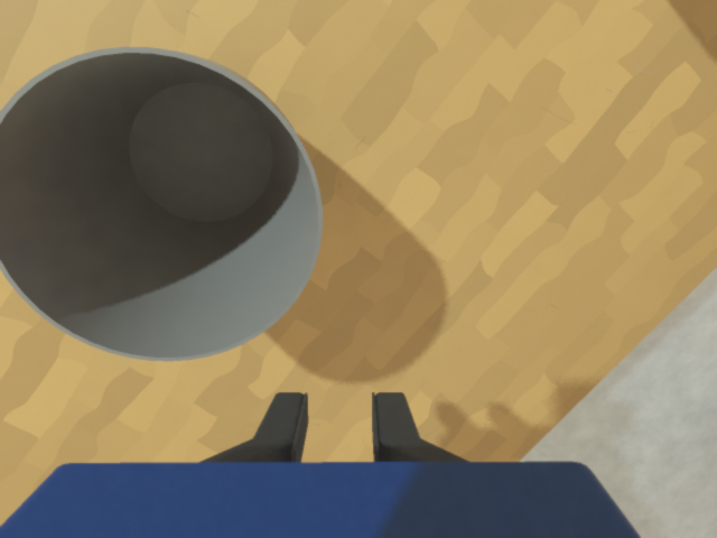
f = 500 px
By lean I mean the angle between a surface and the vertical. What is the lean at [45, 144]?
Around 4 deg.
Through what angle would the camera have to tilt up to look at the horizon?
Around 65 deg.
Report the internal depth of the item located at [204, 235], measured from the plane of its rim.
Around 11 cm.
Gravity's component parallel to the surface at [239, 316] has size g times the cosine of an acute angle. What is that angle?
Around 2 deg.
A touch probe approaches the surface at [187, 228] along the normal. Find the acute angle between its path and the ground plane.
Around 13 deg.
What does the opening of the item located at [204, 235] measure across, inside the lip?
Around 9 cm.
